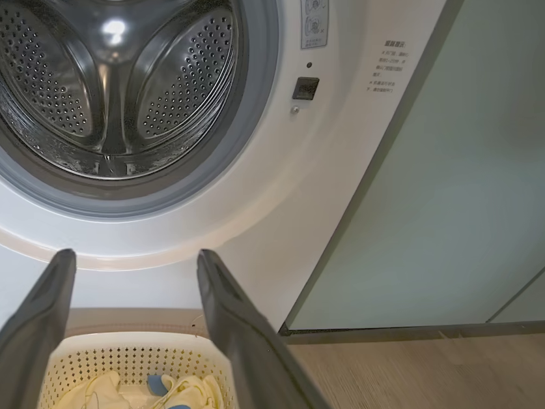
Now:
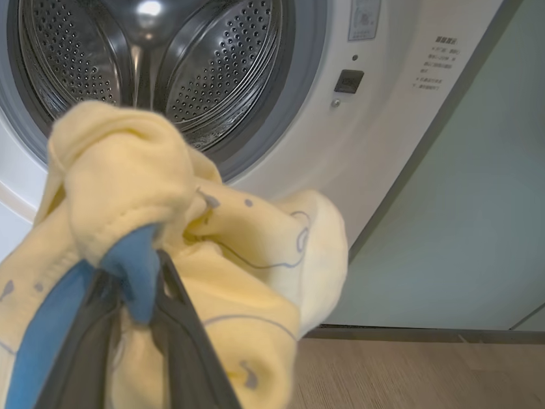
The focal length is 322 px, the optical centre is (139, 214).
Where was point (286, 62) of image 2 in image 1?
[243, 73]
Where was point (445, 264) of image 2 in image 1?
[417, 262]
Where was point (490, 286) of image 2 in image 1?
[463, 280]
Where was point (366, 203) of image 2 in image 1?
[333, 207]
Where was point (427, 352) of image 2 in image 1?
[409, 351]
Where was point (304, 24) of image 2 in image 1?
[257, 35]
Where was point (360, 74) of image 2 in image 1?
[315, 80]
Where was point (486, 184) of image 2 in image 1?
[448, 182]
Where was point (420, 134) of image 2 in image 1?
[378, 136]
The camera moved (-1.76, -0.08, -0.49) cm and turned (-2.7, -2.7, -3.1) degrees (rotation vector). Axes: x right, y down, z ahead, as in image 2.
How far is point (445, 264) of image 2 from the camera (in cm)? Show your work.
In image 1: (417, 262)
Lens distortion: too large to triangulate
Depth by eye: about 45.7 cm
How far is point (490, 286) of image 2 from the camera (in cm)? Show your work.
In image 1: (463, 280)
Lens distortion: too large to triangulate
Depth by eye: about 48.8 cm
